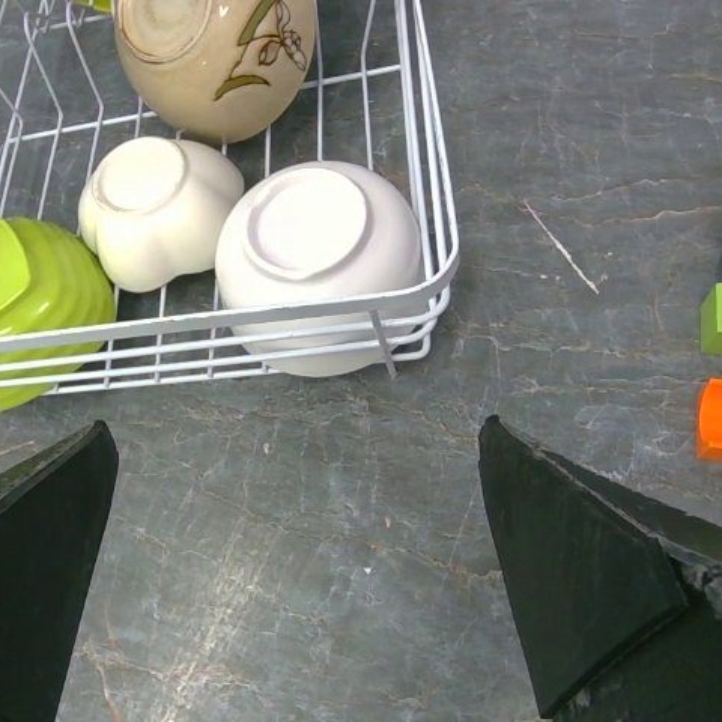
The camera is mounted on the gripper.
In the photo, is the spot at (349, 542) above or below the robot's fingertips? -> Below
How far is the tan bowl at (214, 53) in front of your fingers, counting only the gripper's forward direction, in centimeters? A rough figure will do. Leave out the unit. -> 25
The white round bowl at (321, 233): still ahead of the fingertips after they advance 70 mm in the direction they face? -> Yes
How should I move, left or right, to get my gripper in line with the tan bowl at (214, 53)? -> left
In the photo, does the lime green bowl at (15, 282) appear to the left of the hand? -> Yes
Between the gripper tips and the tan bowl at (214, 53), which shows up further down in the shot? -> The gripper tips
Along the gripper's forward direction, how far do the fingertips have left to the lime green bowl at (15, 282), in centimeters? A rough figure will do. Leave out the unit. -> 16
